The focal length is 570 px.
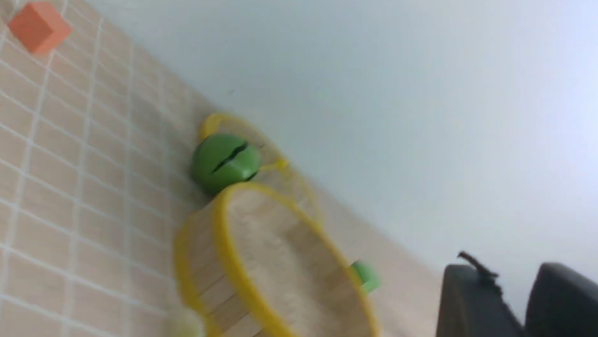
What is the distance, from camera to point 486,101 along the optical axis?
2.988 ft

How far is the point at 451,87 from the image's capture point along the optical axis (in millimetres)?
886

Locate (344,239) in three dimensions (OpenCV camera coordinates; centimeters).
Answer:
(7.3, 11.4, 93.0)

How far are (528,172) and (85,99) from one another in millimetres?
751

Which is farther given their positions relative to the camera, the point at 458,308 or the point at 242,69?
the point at 242,69

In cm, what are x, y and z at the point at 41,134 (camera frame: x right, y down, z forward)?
(-23.1, -3.1, 51.2)

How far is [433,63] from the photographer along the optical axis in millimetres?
857

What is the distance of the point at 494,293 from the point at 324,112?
786 mm

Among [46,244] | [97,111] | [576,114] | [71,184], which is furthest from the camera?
[576,114]

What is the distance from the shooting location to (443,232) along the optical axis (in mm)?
1084

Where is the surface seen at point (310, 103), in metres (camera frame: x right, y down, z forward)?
(0.017, -0.098, 0.869)

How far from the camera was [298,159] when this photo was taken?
0.927m

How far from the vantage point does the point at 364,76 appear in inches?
33.62

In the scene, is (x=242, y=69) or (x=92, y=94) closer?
(x=92, y=94)

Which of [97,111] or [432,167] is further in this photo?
[432,167]

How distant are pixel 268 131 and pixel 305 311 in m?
0.342

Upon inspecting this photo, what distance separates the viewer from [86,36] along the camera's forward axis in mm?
694

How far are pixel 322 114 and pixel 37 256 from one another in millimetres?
536

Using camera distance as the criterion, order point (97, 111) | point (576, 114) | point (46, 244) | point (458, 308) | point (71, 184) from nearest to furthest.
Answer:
point (458, 308)
point (46, 244)
point (71, 184)
point (97, 111)
point (576, 114)

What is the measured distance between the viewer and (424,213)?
3.427 ft

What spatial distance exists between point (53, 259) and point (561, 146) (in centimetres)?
84.4

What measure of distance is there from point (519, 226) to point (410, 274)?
23.2 centimetres

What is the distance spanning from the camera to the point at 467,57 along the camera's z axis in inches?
33.80
